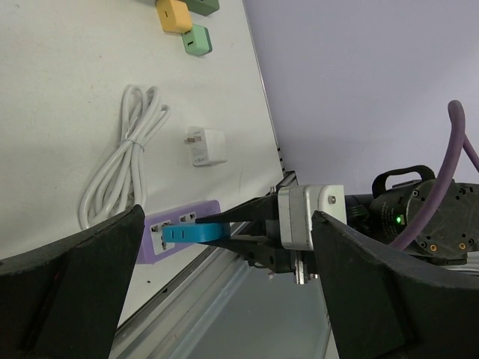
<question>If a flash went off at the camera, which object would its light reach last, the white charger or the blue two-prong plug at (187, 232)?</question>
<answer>The white charger</answer>
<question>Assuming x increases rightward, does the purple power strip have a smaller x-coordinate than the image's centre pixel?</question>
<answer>Yes</answer>
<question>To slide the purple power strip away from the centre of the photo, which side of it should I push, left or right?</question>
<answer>Right</answer>
